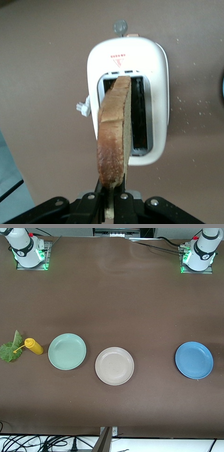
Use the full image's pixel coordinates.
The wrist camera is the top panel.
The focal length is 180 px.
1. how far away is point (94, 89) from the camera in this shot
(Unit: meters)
0.308 meters
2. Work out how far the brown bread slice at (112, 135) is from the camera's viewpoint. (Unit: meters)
0.132 meters
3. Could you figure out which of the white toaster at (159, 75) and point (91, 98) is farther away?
point (91, 98)
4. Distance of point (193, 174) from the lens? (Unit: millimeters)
467 millimeters
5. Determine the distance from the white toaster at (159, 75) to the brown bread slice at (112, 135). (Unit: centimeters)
17.5 centimeters
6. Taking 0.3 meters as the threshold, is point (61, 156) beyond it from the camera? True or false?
true
